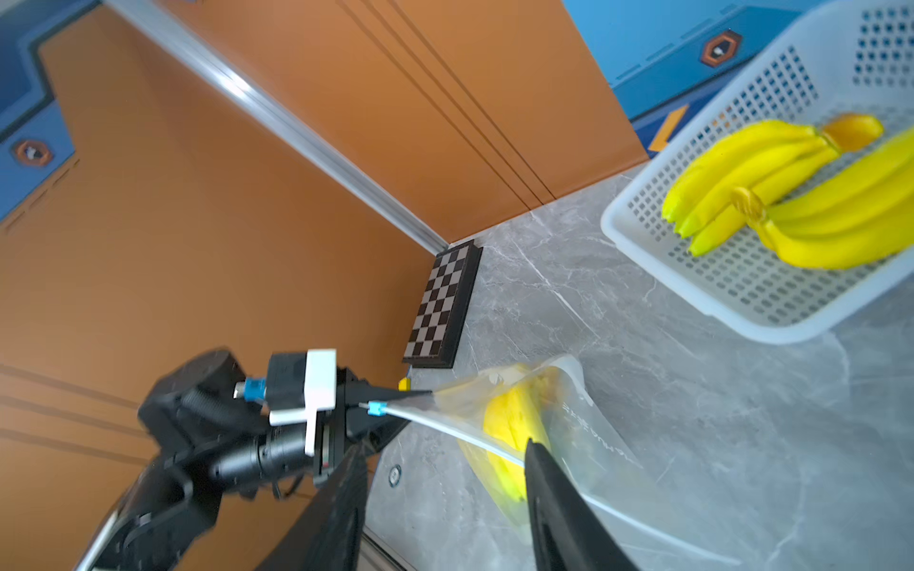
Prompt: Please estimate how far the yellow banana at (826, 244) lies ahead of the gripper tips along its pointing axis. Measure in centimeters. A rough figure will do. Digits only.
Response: 23

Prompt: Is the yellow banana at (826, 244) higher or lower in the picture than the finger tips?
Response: higher

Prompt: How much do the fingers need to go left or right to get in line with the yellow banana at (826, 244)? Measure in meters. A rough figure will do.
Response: right: 0.37

